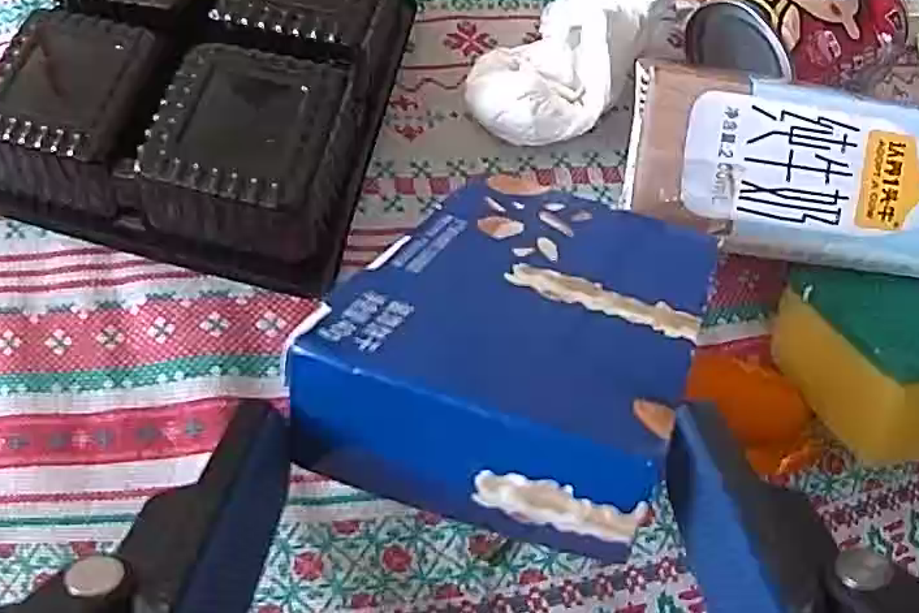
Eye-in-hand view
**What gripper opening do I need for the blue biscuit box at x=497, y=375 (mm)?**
It's about 55 mm across.

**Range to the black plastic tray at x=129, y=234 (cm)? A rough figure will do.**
20 cm or so.

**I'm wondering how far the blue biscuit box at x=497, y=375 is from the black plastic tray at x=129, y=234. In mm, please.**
They're about 128 mm apart.

